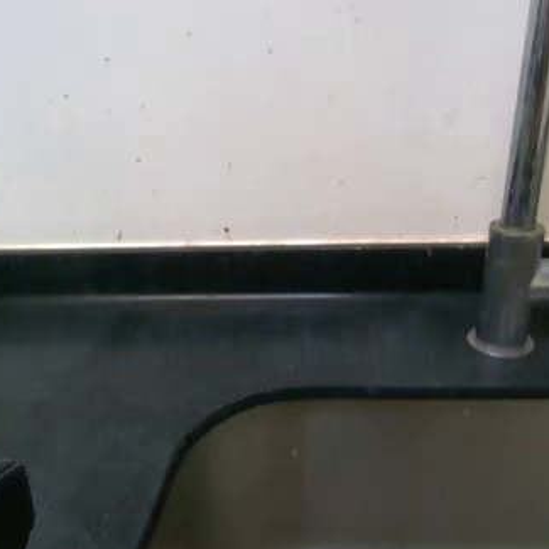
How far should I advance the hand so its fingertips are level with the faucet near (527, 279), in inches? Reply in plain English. Only counting the approach direction, the faucet near (527, 279) is forward of the fingertip plane by 11.1 inches.
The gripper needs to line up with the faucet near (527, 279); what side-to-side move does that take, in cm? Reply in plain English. Laterally, the faucet near (527, 279) lies away from the gripper tips by 15.4 centimeters to the right.
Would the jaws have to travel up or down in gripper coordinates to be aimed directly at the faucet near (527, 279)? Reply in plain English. For pointing at the faucet near (527, 279), the required vertical shift in the gripper's own frame is down.
